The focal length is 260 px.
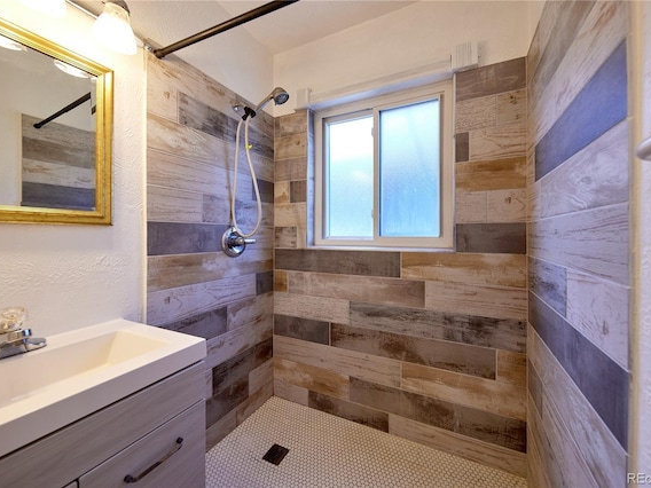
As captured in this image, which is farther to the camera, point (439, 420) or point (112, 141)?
point (439, 420)

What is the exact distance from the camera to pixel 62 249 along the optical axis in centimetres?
90

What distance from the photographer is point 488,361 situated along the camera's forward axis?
125 cm

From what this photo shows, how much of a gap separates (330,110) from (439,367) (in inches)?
66.1

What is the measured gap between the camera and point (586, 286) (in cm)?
66

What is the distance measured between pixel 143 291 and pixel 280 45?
1684 millimetres

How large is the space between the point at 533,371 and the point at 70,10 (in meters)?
2.21

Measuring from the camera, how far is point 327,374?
1641 mm

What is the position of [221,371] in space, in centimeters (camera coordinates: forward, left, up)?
(144, 56, -69)

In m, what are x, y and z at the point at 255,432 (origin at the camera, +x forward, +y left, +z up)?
(1.50, 0.40, -1.07)

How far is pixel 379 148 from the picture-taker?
5.33 ft

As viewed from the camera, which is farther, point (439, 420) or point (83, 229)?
point (439, 420)

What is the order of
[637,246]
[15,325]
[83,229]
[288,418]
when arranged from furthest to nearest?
1. [288,418]
2. [83,229]
3. [15,325]
4. [637,246]

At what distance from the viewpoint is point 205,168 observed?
4.44 feet

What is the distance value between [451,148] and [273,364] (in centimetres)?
176

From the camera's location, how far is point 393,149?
1.60m

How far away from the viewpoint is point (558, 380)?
83cm

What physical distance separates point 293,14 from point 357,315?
1.76 meters

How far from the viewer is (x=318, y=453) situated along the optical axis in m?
1.36

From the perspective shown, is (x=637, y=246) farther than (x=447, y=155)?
No

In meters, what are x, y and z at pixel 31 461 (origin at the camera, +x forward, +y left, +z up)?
(0.52, 0.56, -0.41)

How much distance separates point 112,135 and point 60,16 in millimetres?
339

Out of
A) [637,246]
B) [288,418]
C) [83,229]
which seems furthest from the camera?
[288,418]
